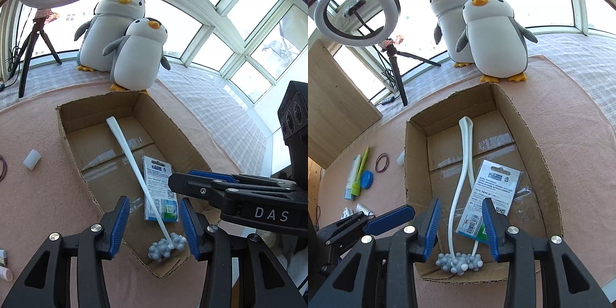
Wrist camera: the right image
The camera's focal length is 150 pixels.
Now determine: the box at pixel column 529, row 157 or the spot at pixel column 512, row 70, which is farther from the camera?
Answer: The spot at pixel column 512, row 70.
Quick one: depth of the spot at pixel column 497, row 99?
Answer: 22.6 cm.
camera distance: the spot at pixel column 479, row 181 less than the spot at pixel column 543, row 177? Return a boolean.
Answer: False
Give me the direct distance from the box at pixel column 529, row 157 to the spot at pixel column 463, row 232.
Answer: 12.0 cm.
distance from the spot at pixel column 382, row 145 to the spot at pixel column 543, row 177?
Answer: 36.4 cm.
